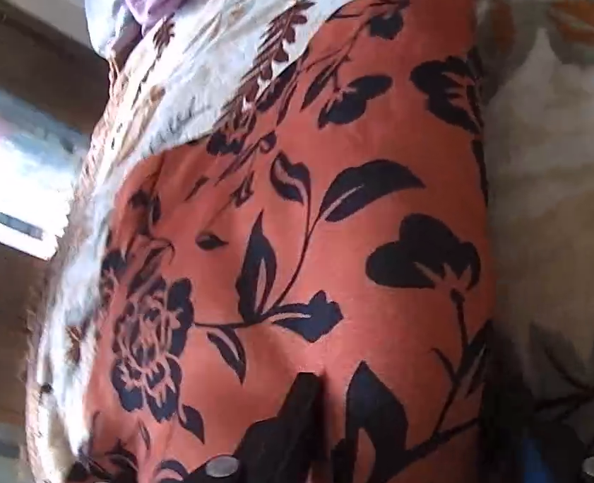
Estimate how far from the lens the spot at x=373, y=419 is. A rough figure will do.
About 91 mm.
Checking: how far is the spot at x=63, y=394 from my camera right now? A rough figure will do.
About 423 mm.
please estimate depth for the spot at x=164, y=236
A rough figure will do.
About 217 mm.
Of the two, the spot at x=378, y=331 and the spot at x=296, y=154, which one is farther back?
The spot at x=296, y=154.
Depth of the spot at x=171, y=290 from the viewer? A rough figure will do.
About 187 mm.
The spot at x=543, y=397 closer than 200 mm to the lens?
Yes.
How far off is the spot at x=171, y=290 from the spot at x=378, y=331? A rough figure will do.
About 115 mm.
